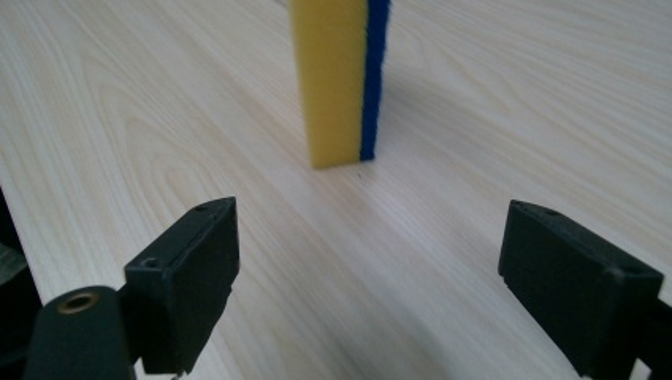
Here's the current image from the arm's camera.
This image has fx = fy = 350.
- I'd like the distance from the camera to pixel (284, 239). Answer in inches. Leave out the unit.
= 6.1
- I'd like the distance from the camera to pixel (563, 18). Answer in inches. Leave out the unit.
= 9.9
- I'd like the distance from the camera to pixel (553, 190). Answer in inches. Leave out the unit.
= 6.5
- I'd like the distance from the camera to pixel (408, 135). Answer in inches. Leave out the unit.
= 7.4
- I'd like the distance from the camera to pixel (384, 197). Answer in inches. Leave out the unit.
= 6.6
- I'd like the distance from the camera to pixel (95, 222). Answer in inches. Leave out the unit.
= 6.5
